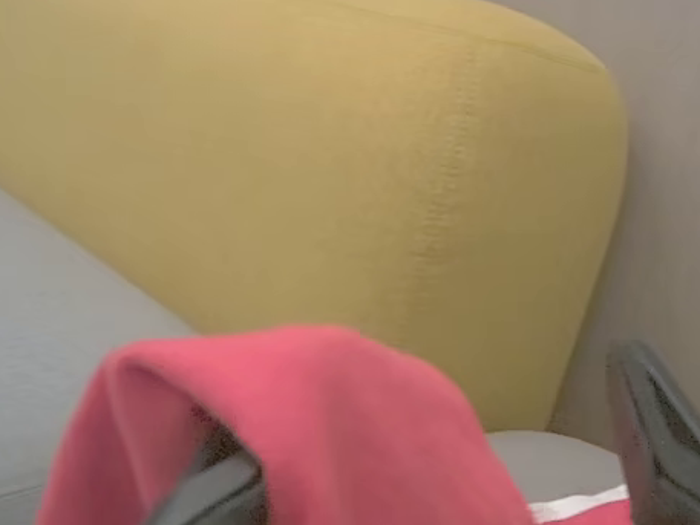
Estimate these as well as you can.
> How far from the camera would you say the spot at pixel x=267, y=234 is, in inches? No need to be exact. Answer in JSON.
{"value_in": 27}
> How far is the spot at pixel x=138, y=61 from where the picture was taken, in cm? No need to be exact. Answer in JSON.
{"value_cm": 84}
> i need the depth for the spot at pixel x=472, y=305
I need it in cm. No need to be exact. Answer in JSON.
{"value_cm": 62}
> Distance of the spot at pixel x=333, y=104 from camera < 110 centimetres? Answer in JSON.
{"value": true}
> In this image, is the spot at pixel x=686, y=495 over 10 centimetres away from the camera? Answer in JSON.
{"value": false}
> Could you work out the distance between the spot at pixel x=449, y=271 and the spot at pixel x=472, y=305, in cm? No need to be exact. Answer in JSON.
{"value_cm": 5}
